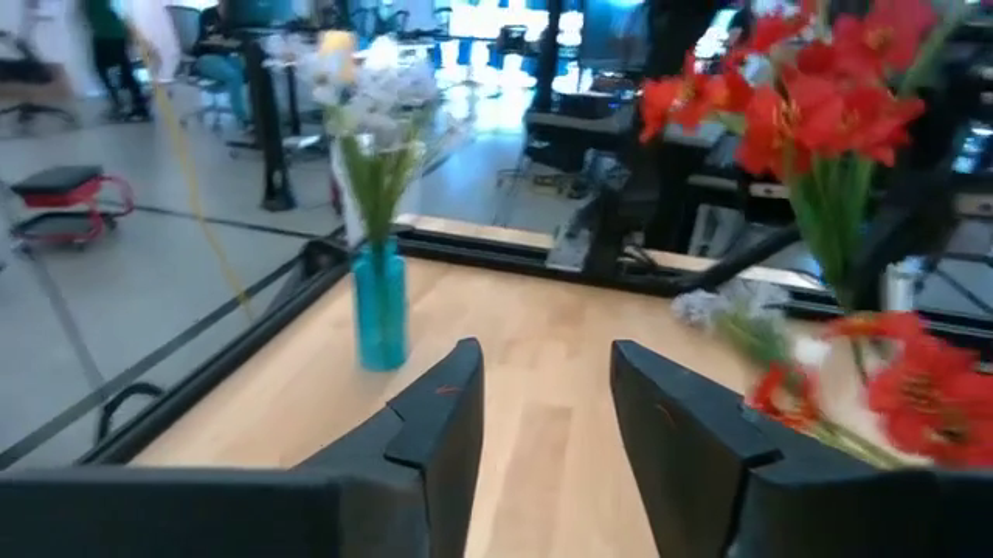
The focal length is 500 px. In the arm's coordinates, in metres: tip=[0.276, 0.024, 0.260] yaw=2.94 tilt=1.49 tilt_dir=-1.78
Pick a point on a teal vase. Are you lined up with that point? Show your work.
Teal vase: pixel (377, 303)
Spot straight below the gripper: below the picture
Gap right in the picture ≈ -0.126 m
Gap up in the picture ≈ 0.370 m
Picture right, in the arm's axes = (cos(yaw), sin(yaw)) = (cos(2.94), sin(2.94)) = (-0.980, 0.200)
Picture up, in the arm's axes = (-sin(yaw), cos(yaw)) = (-0.200, -0.980)
Move = gap right × picture right + gap up × picture up = -0.126 × (-0.980, 0.200) + 0.370 × (-0.200, -0.980) = (0.049, -0.388) m
Goal = tip + move = (0.276, 0.024) + (0.049, -0.388) = (0.325, -0.364) m
Length of the move = √(0.049² + (-0.388)²) = 0.391 m
Lined up (within 0.02 m)? 0.391 ≥ 0.02, so no
